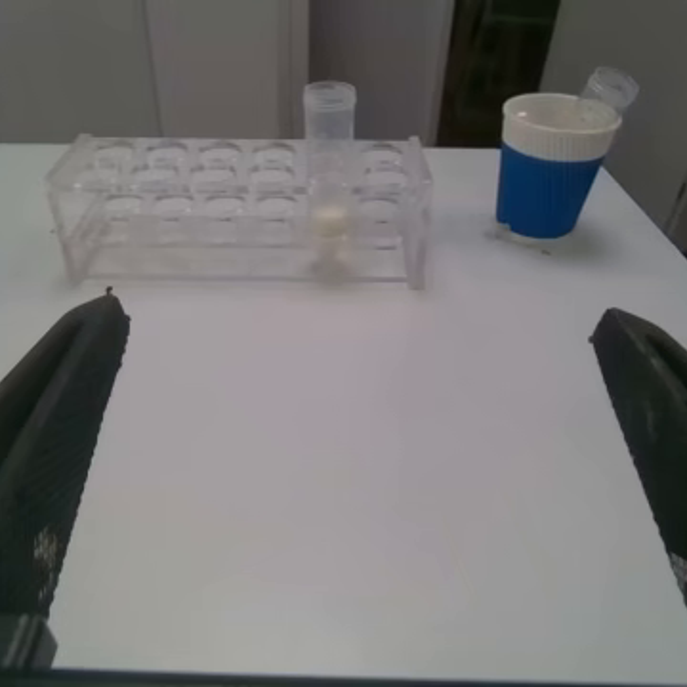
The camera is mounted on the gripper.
Looking at this picture, how long is the blue cup? Answer in inches.
Answer:
4.1 inches
The blue cup width? Answer in inches.
Answer:
2.5 inches
what depth is the blue cup at
Answer in inches.
Answer:
16.4 inches
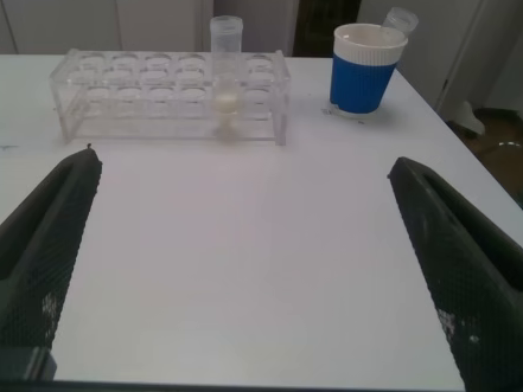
what depth is the blue cup seen at (359, 62) at
Answer in inches.
Answer:
16.2 inches
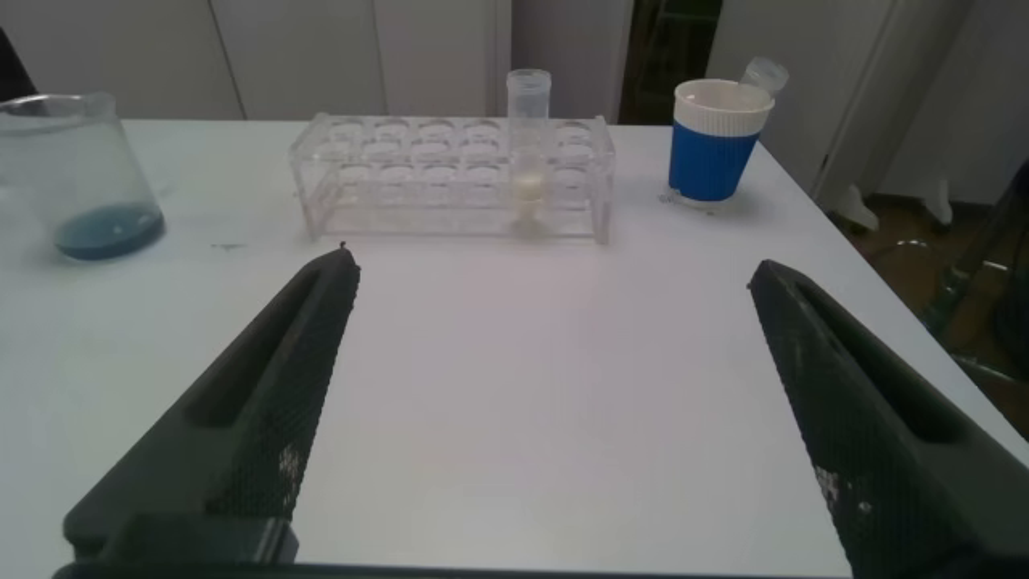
what depth is the blue cup at
Answer in inches.
Answer:
16.2 inches
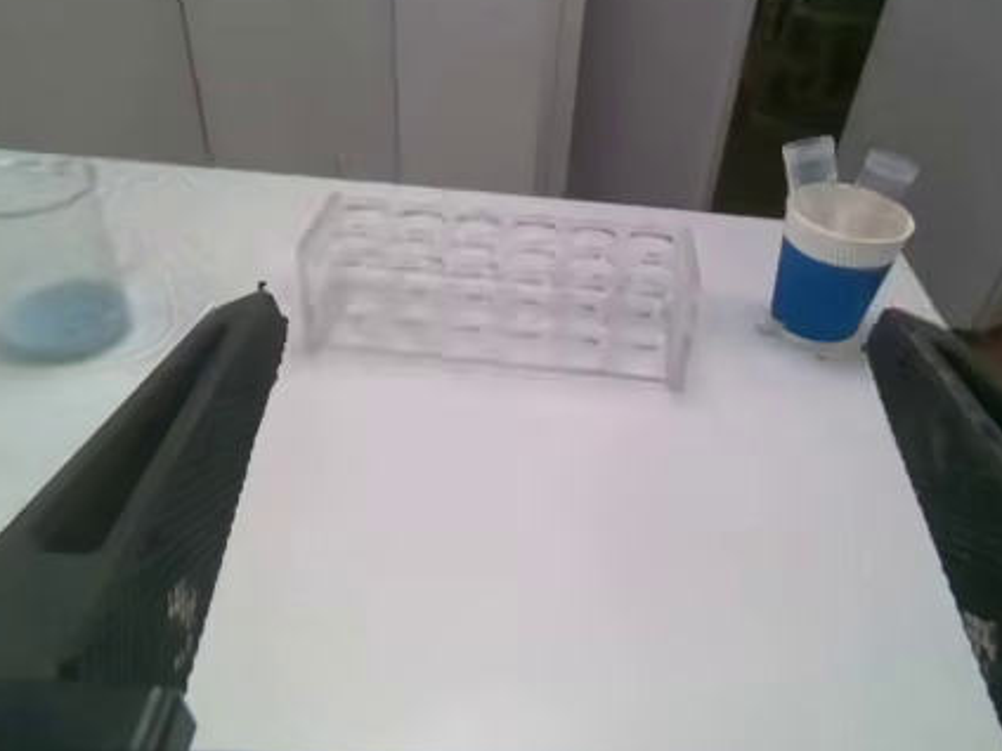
what depth is the blue cup at
Answer in inches.
Answer:
19.3 inches
